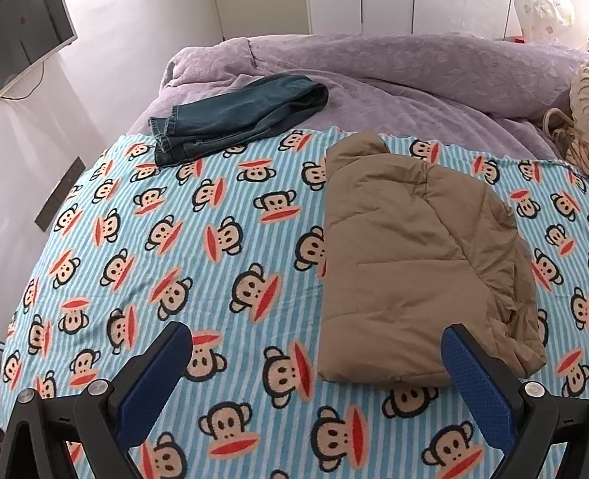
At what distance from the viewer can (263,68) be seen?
0.90 m

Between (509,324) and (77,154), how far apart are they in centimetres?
181.7

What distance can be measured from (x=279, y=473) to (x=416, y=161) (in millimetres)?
452

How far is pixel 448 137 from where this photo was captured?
2.053 feet

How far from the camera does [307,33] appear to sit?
2.06 metres

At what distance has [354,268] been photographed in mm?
336

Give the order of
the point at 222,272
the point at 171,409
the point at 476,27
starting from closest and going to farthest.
the point at 171,409, the point at 222,272, the point at 476,27

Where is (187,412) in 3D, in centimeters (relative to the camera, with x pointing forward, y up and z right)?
(33.4, -23.0, -14.7)

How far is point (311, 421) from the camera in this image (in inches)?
12.48

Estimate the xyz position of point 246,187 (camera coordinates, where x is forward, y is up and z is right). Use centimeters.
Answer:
(55.6, 9.8, -9.2)

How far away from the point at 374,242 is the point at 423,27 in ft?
7.30

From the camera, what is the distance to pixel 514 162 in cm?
55.9

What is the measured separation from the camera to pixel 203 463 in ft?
0.95

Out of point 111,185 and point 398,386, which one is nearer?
point 398,386

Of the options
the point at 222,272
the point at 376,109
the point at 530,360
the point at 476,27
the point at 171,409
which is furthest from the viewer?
the point at 476,27

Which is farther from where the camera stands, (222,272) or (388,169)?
(222,272)

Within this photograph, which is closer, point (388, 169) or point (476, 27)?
point (388, 169)

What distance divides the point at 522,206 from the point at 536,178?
12.4 cm

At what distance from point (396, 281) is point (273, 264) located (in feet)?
0.68

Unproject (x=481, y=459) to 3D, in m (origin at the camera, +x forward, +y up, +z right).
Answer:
(0.243, -0.282, 0.231)

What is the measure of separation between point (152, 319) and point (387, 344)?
35.0cm

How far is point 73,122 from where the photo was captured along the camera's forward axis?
1.18 meters

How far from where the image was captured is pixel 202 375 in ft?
1.20
